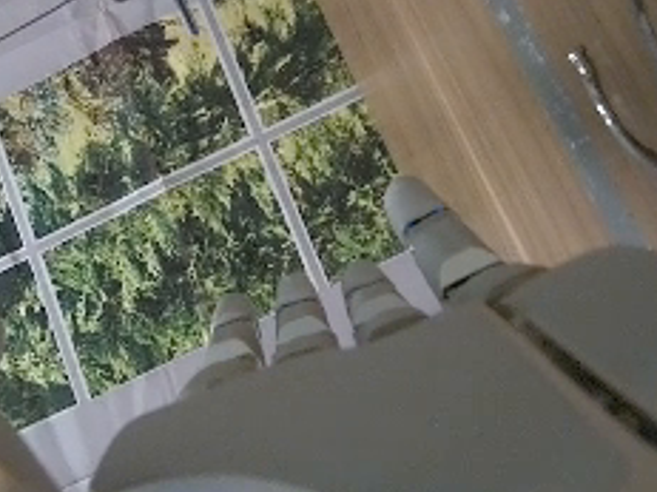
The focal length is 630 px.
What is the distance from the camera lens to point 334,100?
1.628 feet

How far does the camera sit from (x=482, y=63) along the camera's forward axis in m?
0.268

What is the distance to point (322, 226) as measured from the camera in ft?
1.616

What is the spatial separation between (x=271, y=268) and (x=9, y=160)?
22.8 centimetres

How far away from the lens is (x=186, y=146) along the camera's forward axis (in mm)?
484

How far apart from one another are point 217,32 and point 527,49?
31.8 centimetres

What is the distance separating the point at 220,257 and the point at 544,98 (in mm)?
298

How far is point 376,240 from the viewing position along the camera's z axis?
0.495m

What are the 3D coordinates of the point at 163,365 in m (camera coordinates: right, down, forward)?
(-0.128, 0.084, 0.475)

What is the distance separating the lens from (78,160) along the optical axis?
475 millimetres

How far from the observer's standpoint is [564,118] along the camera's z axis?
22.9 cm

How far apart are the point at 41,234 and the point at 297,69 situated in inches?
9.33

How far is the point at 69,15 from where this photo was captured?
1.570ft

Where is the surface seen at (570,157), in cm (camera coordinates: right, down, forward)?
(7.8, -2.9, 23.7)

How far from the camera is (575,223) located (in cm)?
25.7

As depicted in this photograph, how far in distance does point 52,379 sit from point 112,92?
215mm

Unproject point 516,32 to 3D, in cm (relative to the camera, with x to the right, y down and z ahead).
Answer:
(6.1, -6.8, 23.2)
